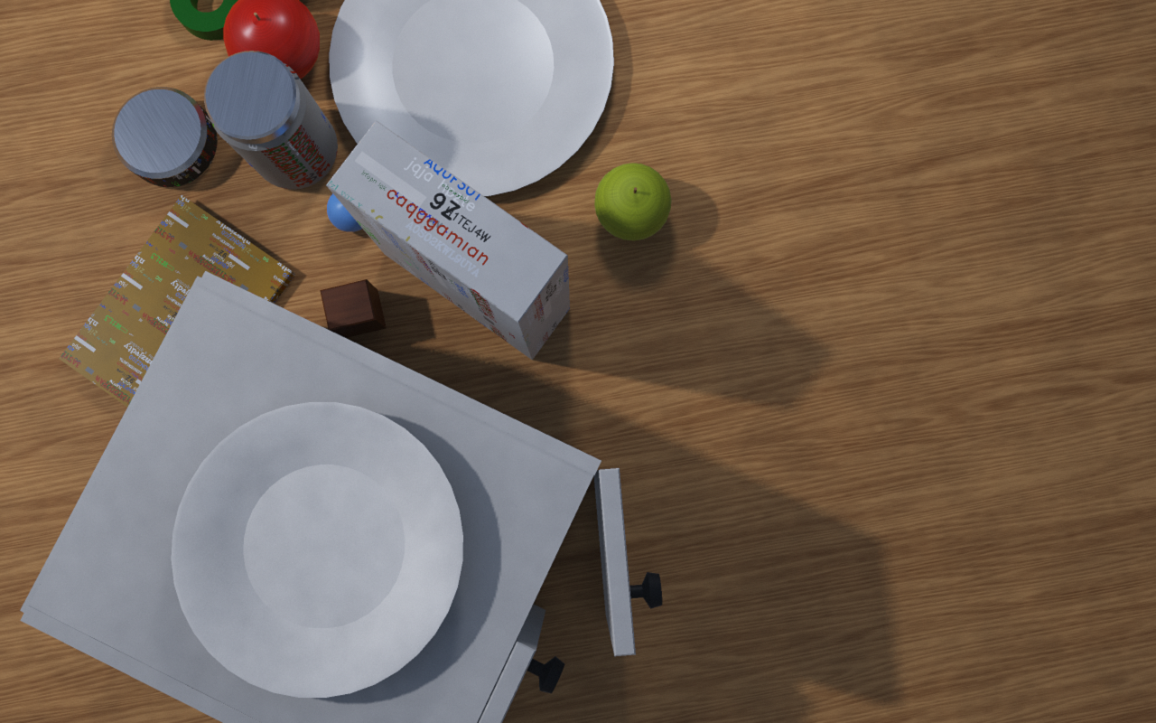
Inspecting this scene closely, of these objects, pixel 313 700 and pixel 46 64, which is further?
pixel 46 64

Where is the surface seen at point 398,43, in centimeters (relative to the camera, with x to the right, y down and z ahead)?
(-16.7, -29.5, 94.1)

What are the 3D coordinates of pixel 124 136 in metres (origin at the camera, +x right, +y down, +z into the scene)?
(-0.403, -0.200, 0.898)

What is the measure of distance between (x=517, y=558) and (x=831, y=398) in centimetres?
36.6

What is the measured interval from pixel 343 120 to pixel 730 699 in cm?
61.7

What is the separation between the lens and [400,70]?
93.8cm

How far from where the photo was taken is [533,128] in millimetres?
929

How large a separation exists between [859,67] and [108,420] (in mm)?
757

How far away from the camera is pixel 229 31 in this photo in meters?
0.876

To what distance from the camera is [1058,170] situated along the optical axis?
93.2 centimetres

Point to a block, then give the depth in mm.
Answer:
(353, 308), 863 mm

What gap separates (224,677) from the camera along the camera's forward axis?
668mm

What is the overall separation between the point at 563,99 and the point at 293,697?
0.559m

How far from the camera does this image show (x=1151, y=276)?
92.0 cm

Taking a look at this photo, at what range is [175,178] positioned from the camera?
2.970 feet

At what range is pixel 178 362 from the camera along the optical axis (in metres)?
0.692

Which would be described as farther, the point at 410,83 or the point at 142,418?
the point at 410,83

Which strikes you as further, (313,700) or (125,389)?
(125,389)
